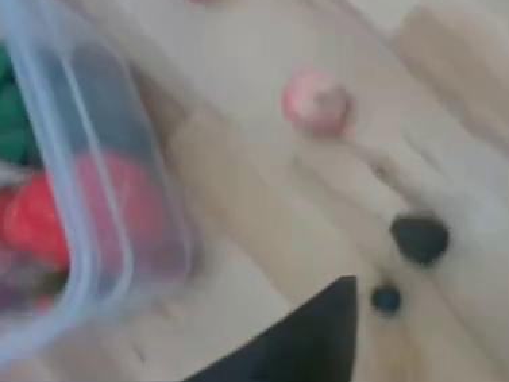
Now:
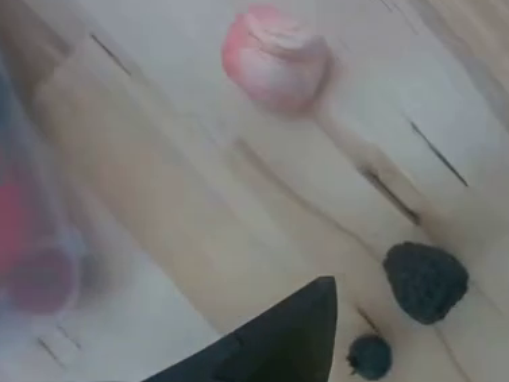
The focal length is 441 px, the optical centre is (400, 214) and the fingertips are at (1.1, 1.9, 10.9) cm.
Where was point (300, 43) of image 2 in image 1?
[328, 91]
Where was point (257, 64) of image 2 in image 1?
[303, 107]
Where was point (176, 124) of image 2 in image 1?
[253, 153]
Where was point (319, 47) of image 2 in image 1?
[341, 93]
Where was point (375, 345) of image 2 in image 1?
[388, 286]
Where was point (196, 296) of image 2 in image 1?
[268, 269]
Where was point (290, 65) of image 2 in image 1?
[323, 106]
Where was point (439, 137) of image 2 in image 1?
[423, 142]
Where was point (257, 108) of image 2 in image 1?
[304, 136]
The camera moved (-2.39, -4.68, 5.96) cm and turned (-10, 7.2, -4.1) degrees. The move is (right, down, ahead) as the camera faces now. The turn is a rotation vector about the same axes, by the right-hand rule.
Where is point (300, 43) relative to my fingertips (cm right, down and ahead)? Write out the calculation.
Match in image 1: (328, 91)
Lens distortion: small
With the camera's turn undone = (328, 91) rotated by (10, -7.2, 4.1) degrees = (275, -10)
Parallax in y = -10 - 43 = -53 px
Pixels from centre = -10 - 214 = -224 px
Depth = (focal length * move down - pixels from centre * move ahead) / parallax = (441 * (-4.68) - (-224) * 5.96) / (-53) = (-2063.88 - (-1335.04)) / (-53) = -728.84 / (-53) = 13.8 cm
Right of the camera = (x - centre x) * depth / focal length = (300 - 400) * 13.8 / 441 = -3.1 cm
Down from the camera = (y - centre y) * depth / focal length = (43 - 214) * 13.8 / 441 = -5.4 cm
From the fingertips = (right, down, depth) - fingertips = (-3.1, -5.4, 13.8) - (1.1, 1.9, 10.9) = (-4.2, -7.3, 2.9) cm
Is that point where the fingertips would close? no
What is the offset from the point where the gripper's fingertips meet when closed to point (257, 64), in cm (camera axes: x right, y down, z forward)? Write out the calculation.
Match in image 1: (303, 107)
Lens distortion: small
With the camera's turn undone = (303, 107) rotated by (10, -7.2, 4.1) degrees = (246, 5)
Parallax in y = 5 - 64 = -59 px
Pixels from centre = 5 - 214 = -209 px
Depth = (focal length * move down - pixels from centre * move ahead) / parallax = (441 * (-4.68) - (-209) * 5.96) / (-59) = (-2063.88 - (-1245.64)) / (-59) = -818.24 / (-59) = 13.9 cm
Right of the camera = (x - centre x) * depth / focal length = (257 - 400) * 13.9 / 441 = -4.5 cm
Down from the camera = (y - centre y) * depth / focal length = (64 - 214) * 13.9 / 441 = -4.7 cm
From the fingertips = (right, down, depth) - fingertips = (-4.5, -4.7, 13.9) - (1.1, 1.9, 10.9) = (-5.6, -6.6, 3.0) cm
Is that point where the fingertips would close? no
